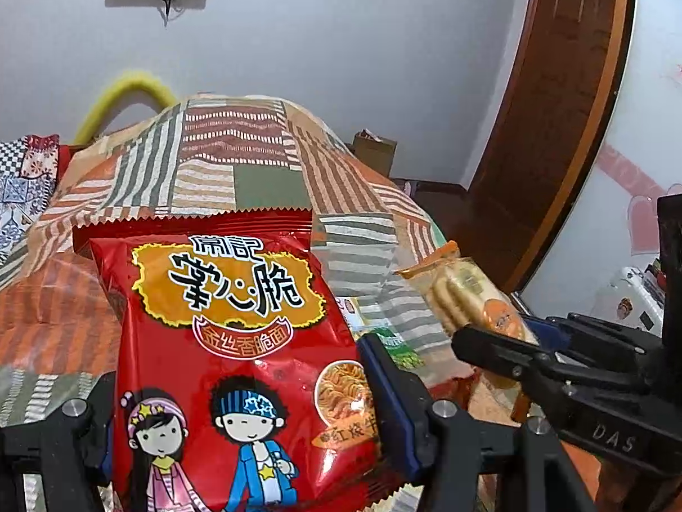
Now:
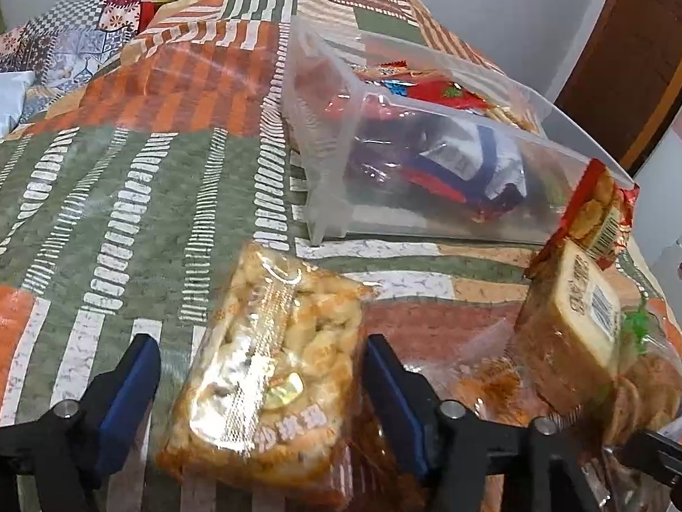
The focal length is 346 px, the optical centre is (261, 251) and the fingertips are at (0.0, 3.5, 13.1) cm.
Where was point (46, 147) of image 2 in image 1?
out of view
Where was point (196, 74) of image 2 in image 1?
[78, 288]
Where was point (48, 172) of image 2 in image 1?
out of view
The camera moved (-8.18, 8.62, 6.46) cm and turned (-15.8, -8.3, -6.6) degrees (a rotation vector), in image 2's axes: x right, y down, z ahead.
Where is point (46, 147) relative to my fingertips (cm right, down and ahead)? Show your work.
Match in image 1: out of view, so can't triangulate
Estimated depth ~ 18.1 cm
Right of the camera ~ -13.6 cm
Down from the camera ~ -6.5 cm
From the fingertips = (right, down, depth) - fingertips = (-13.6, -6.5, 18.1) - (0.0, 3.5, 13.1) = (-13.6, -10.0, 5.0) cm
Between the fingers? no
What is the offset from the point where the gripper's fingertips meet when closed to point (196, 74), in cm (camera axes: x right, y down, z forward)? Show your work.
Match in image 1: (78, 288)
Lens distortion: too large to triangulate
Estimated depth ~ 27.8 cm
Right of the camera ~ -5.9 cm
Down from the camera ~ -15.8 cm
From the fingertips = (right, down, depth) - fingertips = (-5.9, -15.8, 27.8) - (0.0, 3.5, 13.1) = (-5.9, -19.3, 14.7) cm
Between the fingers? no
